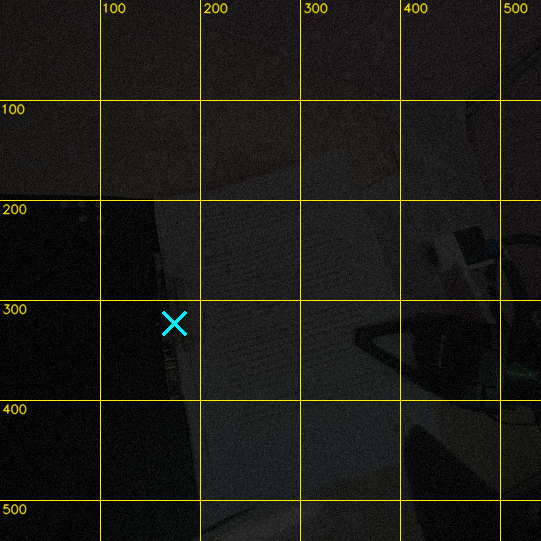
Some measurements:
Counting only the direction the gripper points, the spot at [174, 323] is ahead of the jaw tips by 18 centimetres.
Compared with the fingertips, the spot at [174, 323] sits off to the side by 8 centimetres left.
